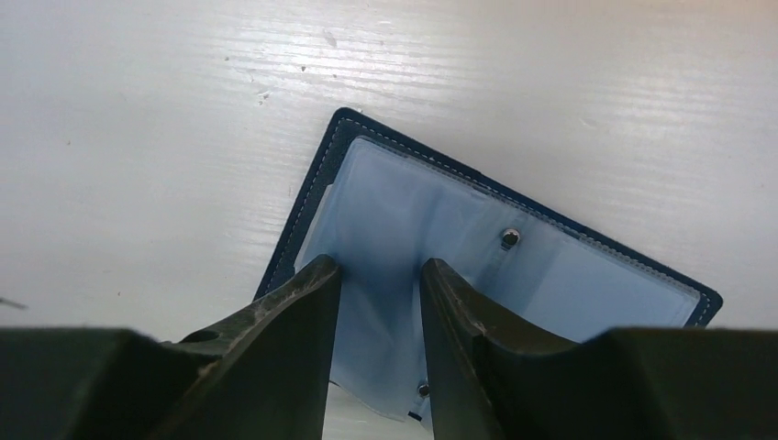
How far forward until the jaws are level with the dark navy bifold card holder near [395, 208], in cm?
1.0 centimeters
